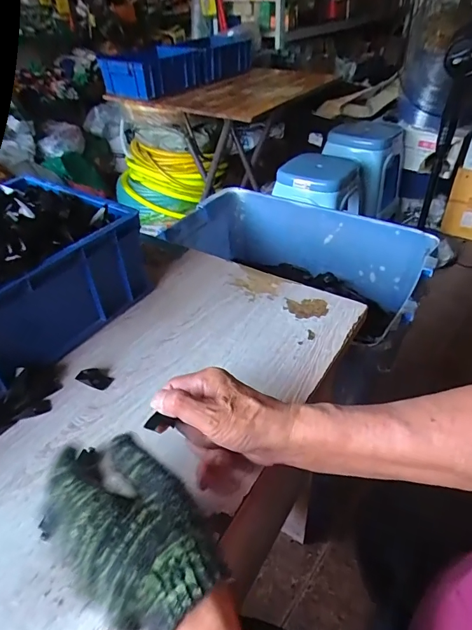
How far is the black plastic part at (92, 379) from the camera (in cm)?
47.6
